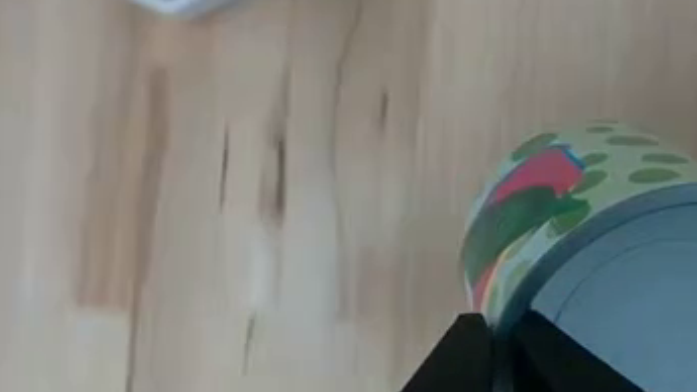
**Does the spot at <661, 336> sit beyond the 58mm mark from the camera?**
yes

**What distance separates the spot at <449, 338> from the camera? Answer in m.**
approximately 0.093m

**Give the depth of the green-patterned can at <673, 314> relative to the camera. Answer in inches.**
approximately 4.3in

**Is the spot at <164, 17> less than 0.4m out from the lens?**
yes

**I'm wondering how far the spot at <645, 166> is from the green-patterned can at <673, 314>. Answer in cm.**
approximately 2.7cm

